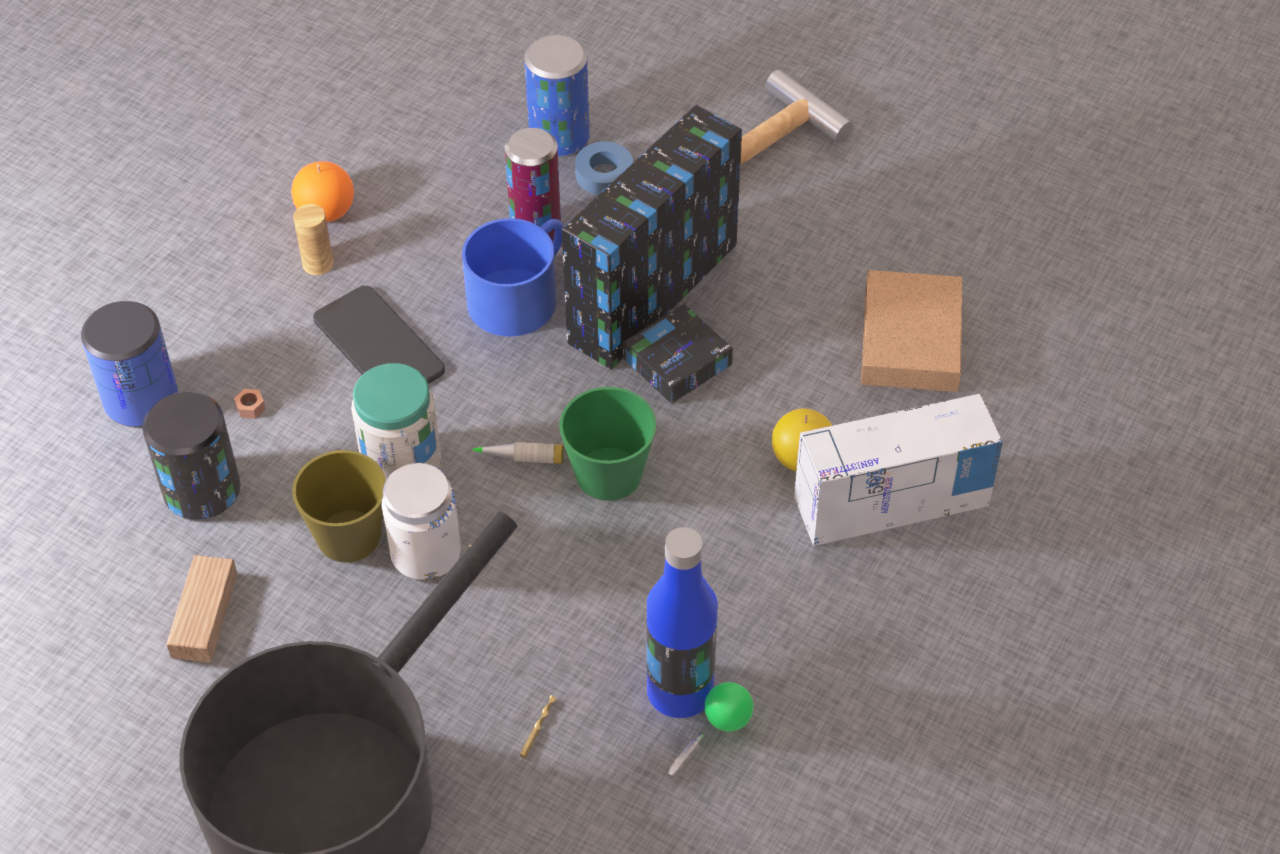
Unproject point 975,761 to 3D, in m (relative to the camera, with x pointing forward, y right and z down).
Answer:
(1.859, 0.293, 0.292)

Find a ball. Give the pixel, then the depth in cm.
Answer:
[729, 706], 184.7 cm

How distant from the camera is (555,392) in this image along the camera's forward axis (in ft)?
6.92

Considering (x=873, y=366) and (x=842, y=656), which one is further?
(x=873, y=366)

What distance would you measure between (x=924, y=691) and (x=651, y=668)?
0.825 feet

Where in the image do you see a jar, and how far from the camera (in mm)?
(421,521), 1900 mm

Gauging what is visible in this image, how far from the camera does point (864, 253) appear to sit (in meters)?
2.22

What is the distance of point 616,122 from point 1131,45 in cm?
59.5

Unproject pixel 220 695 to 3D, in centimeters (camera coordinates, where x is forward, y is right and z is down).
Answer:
(179.0, -35.2, 22.6)

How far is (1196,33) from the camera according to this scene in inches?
95.51

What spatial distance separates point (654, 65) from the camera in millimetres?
2396

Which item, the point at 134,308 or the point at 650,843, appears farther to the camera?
the point at 134,308

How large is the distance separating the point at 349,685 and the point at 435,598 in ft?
0.38

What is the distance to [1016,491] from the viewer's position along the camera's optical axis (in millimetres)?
2035

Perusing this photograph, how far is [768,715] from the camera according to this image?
1887mm

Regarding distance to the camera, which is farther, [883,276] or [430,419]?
[883,276]

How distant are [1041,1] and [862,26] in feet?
0.70

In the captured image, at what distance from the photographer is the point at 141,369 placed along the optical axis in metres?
2.02

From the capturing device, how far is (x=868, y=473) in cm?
192.6
